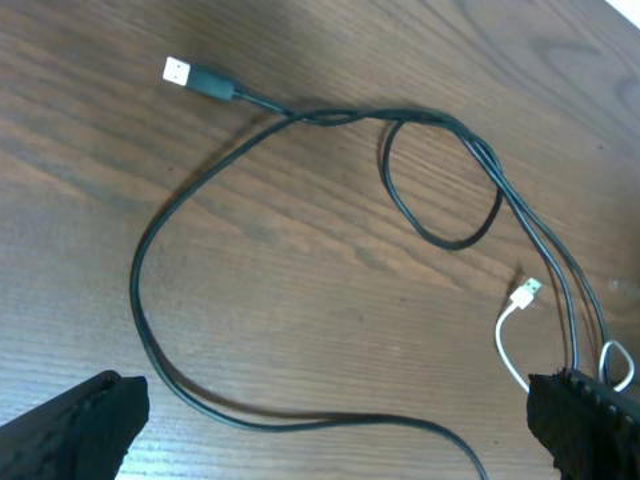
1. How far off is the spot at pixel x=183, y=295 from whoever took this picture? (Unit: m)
About 0.252m from the camera.
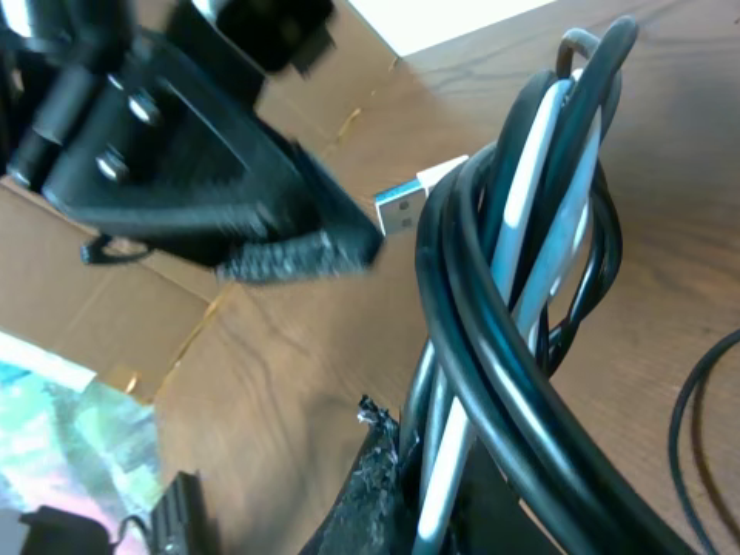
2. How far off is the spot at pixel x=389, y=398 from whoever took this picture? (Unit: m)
About 0.419m from the camera.
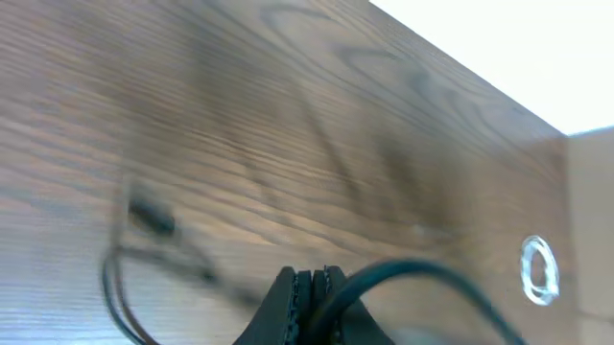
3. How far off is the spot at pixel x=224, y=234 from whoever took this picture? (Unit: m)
About 0.284m from the camera.
